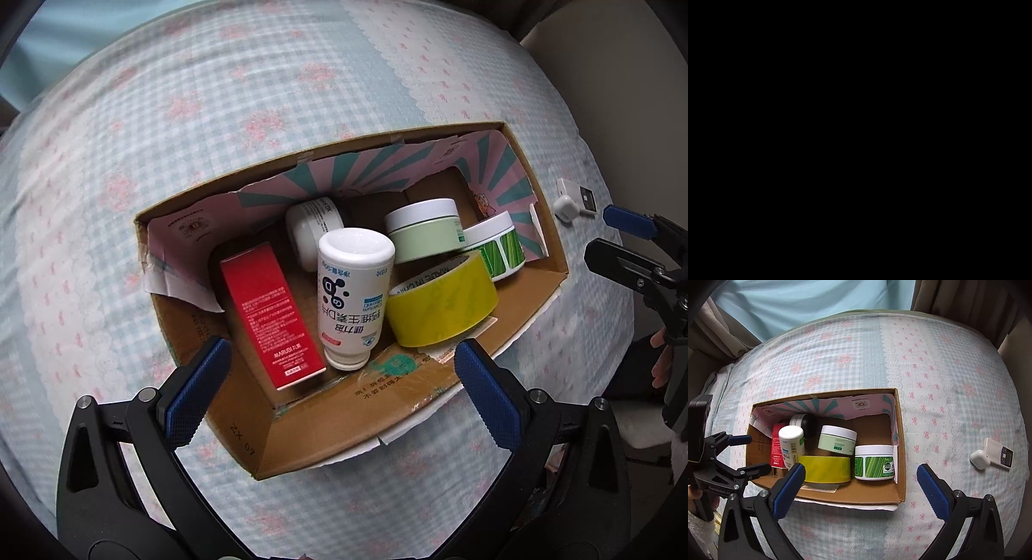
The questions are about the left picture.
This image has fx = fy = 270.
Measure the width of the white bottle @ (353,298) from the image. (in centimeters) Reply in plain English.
Probably around 4.7 centimeters.
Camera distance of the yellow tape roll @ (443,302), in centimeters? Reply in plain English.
Roughly 17.3 centimeters from the viewpoint.
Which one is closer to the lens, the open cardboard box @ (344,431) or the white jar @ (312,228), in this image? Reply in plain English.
Closer: the open cardboard box
